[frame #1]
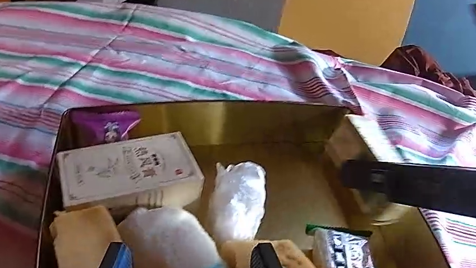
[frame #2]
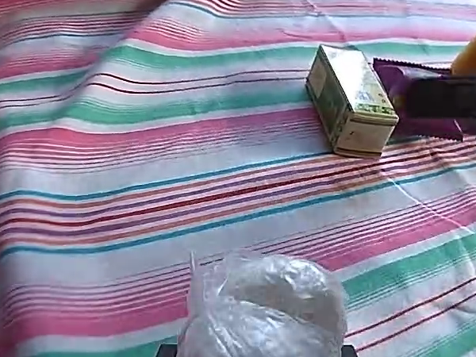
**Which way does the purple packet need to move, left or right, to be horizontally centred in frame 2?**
left

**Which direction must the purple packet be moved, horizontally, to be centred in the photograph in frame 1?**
right

